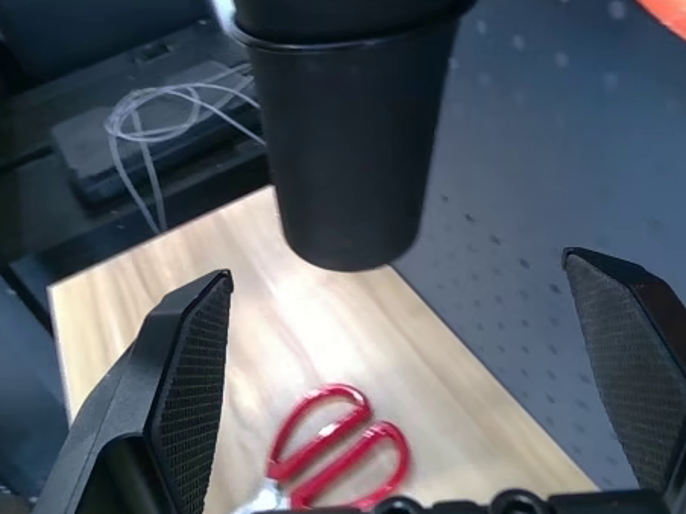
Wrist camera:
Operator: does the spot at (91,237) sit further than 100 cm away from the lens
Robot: no
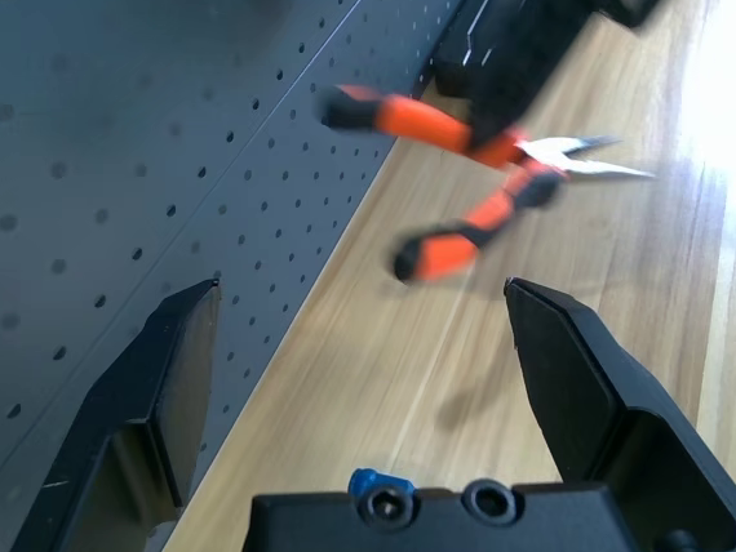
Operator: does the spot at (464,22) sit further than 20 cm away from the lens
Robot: yes
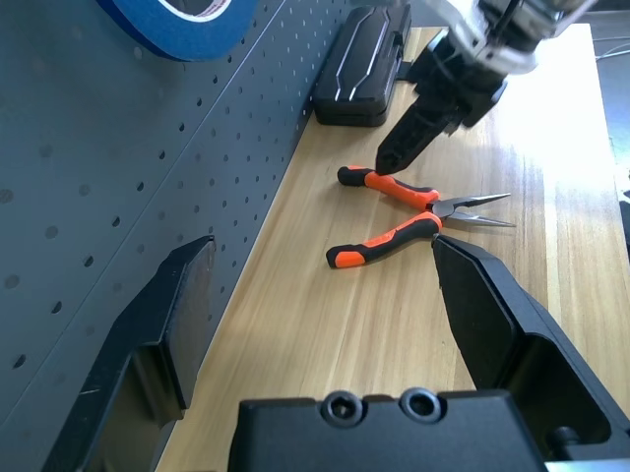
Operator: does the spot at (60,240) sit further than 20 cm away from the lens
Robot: no
